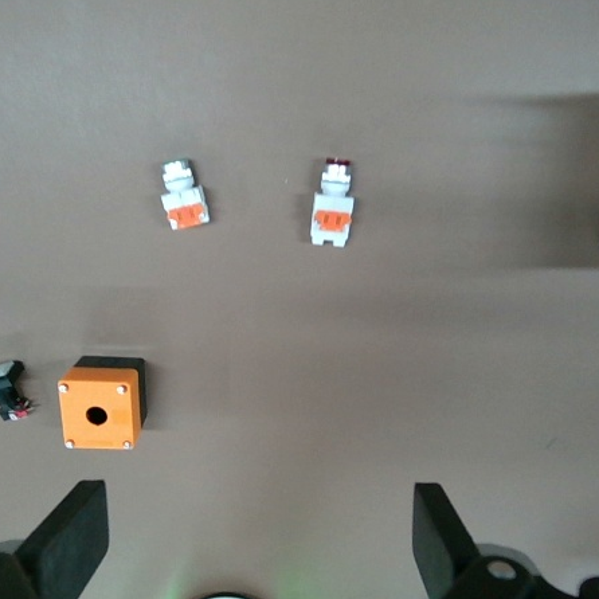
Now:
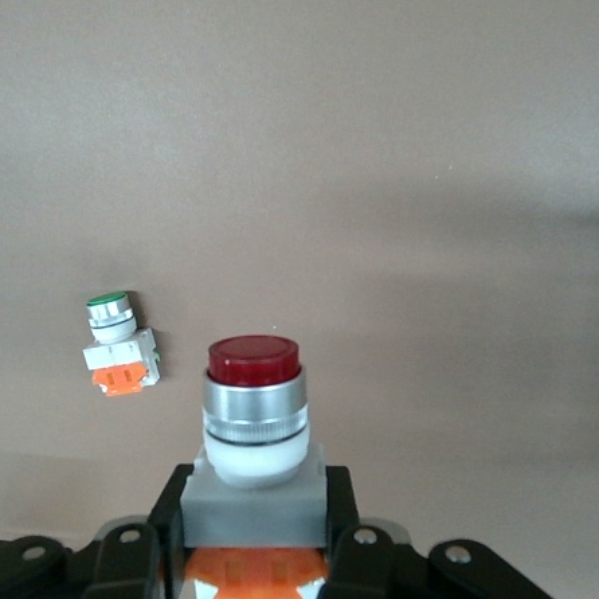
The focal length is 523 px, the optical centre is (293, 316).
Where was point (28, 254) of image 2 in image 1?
[115, 135]
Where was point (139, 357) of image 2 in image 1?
[199, 200]
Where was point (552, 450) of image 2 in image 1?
[471, 262]
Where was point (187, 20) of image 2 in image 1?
out of view
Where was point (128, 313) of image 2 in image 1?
[188, 171]
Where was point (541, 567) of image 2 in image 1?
[468, 348]
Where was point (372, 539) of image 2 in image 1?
on the gripper
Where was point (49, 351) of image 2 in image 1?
[128, 206]
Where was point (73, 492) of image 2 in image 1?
[144, 313]
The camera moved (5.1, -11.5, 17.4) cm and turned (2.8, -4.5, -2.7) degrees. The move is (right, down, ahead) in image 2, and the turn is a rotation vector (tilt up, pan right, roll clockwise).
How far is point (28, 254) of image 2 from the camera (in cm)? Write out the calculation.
Match in image 1: (115, 135)
Lens distortion: small
With the camera's turn undone = (115, 135) rotated by (-2.8, 4.5, 2.7) degrees = (170, 160)
Shift in x = 170 − 28 = 142 px
Pixels from centre = 170 − 293 = -123 px
Depth = (focal length × move right − pixels from centre × move ahead) ÷ shift = (523 × 5.1 − (-123) × 17.4) ÷ 142 = (2667.3 − (-2140.2)) ÷ 142 = 4807.5 ÷ 142 = 33.9 cm
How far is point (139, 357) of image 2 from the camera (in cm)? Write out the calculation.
Match in image 1: (199, 200)
Lens distortion: small
With the camera's turn undone = (199, 200) rotated by (-2.8, 4.5, 2.7) degrees = (246, 224)
Shift in y = 224 − 357 = -133 px
Pixels from centre = 224 − 316 = -92 px
Depth = (focal length × move down − pixels from centre × move ahead) ÷ shift = (523 × (-11.5) − (-92) × 17.4) ÷ (-133) = (-6014.5 − (-1600.8)) ÷ (-133) = -4413.7 ÷ (-133) = 33.2 cm
